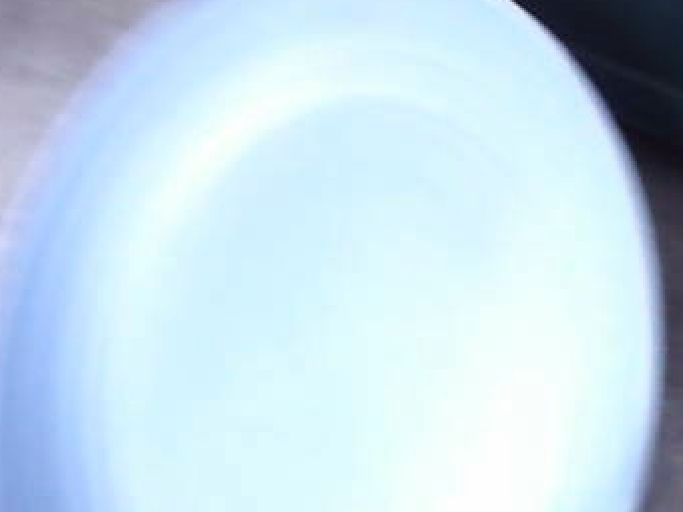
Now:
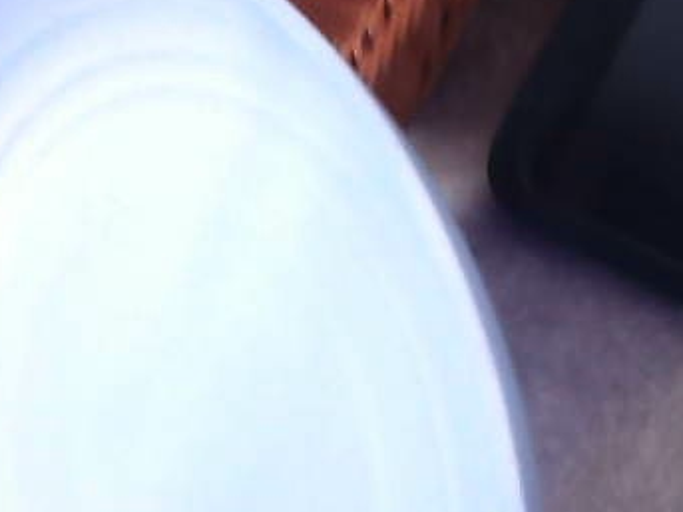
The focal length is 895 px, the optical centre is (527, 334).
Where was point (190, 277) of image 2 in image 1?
out of view
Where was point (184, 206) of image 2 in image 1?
out of view
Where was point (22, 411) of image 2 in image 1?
out of view
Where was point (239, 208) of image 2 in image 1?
out of view
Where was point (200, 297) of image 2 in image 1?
out of view
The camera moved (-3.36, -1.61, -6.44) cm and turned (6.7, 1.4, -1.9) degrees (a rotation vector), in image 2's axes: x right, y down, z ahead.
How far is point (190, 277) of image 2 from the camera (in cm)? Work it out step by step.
Match in image 1: out of view, so can't triangulate
Depth by eye ≈ 17.9 cm
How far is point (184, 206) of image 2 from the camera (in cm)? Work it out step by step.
Match in image 1: out of view, so can't triangulate
Depth by eye ≈ 17.8 cm
